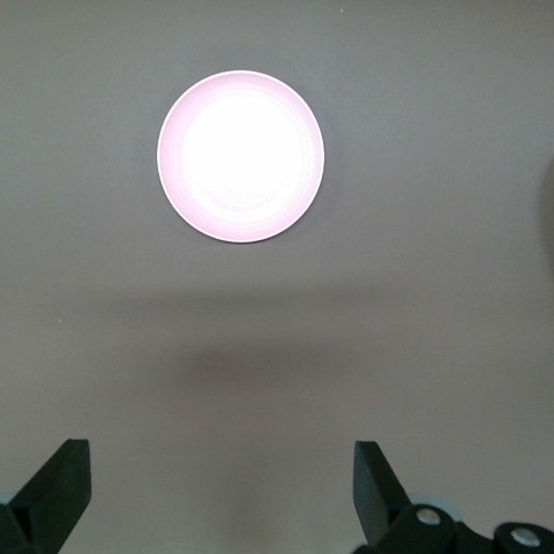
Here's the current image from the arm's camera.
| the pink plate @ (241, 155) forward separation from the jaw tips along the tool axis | 0.40 m |
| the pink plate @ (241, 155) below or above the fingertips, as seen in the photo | above |
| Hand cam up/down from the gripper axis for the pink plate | up |
